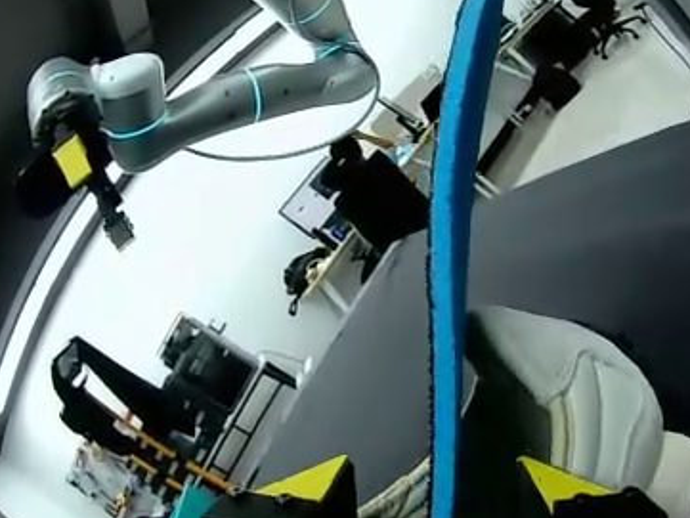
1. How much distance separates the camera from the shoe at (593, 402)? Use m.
0.10 m.
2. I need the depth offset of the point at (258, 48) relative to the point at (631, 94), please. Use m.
1.30 m.
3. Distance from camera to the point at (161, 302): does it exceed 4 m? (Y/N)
N.
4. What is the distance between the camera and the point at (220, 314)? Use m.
2.96 m.
